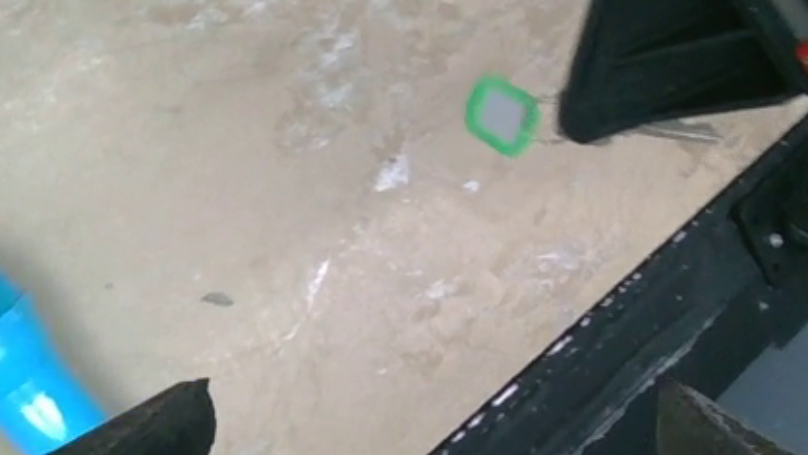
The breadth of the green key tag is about 44 mm.
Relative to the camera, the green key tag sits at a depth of 470 mm.
